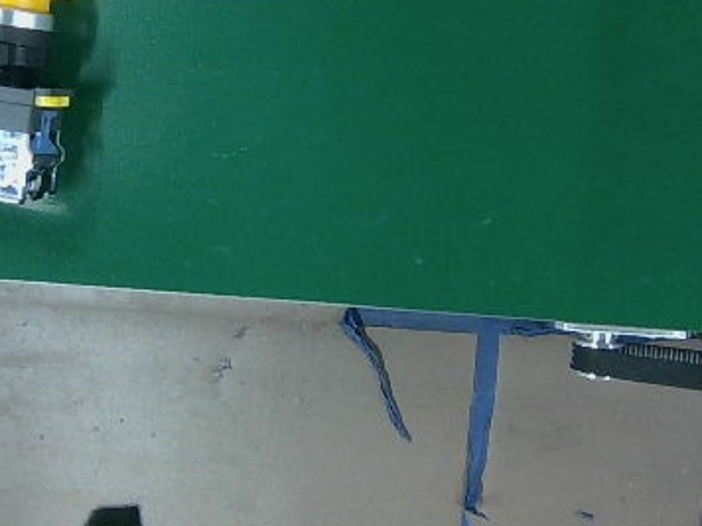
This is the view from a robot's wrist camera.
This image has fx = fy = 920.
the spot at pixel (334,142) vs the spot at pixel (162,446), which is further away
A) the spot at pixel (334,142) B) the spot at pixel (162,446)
B)
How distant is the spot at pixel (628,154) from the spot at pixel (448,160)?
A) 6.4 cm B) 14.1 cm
A)
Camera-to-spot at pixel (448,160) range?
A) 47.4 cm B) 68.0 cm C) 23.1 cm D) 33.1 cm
D)
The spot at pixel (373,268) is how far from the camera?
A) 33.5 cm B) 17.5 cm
A)
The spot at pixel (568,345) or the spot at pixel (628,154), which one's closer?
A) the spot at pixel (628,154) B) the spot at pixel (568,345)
A)
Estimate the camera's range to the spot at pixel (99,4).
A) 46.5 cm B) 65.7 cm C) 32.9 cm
C)
